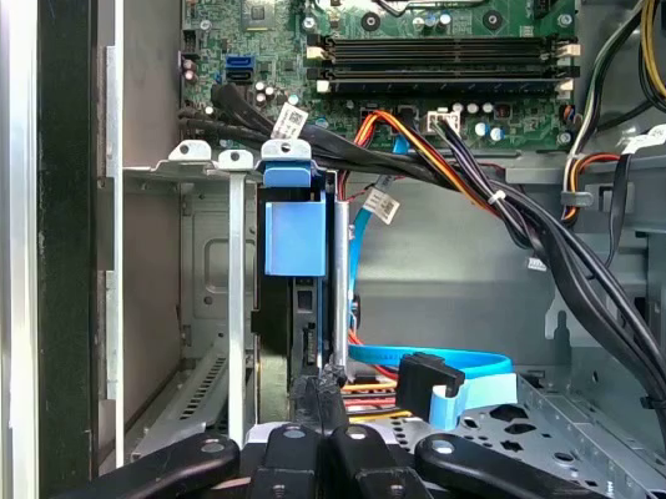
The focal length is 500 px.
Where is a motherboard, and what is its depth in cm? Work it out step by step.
Pixel: (428, 11)
Edge pixels: (182, 25), (575, 25)
Apparent size = 575 - 182 = 393 px
Actual size: about 24.5 cm
Depth = focal length * actual size / apparent size = 500 * 24.5 / 393 = 31.2 cm
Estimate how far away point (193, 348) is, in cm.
32.9
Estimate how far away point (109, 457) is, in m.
0.169
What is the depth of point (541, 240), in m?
0.241
